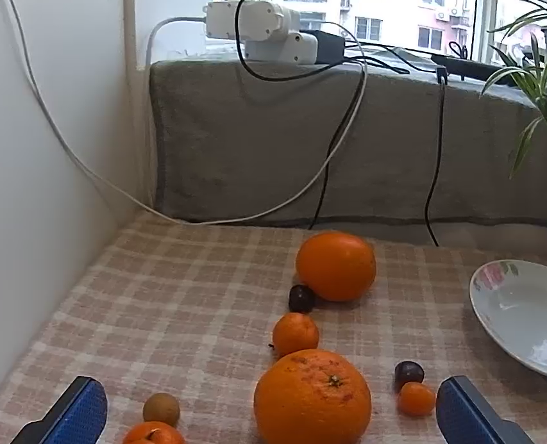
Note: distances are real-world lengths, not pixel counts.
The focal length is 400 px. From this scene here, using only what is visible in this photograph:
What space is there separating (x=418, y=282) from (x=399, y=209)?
0.375 feet

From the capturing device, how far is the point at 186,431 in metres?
0.233

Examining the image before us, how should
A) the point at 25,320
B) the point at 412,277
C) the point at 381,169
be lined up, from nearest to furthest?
the point at 25,320 → the point at 412,277 → the point at 381,169

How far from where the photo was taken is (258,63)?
430 mm

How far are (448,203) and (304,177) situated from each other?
185mm

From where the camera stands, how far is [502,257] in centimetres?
44.9

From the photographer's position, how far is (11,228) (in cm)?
27.4

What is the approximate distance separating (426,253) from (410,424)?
0.251 metres

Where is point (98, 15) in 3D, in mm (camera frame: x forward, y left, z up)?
(357, 187, 231)

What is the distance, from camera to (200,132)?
472 millimetres

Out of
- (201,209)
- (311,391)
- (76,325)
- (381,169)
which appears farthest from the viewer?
(201,209)

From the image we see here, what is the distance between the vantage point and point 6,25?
0.232 meters

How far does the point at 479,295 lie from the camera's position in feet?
1.094

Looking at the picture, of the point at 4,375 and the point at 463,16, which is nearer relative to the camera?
the point at 4,375

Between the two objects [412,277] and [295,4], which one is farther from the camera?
[295,4]

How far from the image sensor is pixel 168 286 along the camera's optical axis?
38.1 centimetres

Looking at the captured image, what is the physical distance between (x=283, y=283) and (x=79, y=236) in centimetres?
22.0

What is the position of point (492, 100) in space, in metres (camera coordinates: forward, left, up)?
(0.402, -0.258, 0.151)

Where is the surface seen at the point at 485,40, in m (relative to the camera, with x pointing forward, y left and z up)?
(1.020, -0.660, 0.593)

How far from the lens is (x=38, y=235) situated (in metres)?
0.311

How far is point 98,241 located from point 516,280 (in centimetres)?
46.7

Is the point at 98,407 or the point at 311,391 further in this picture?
the point at 311,391

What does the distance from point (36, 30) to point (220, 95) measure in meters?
0.227
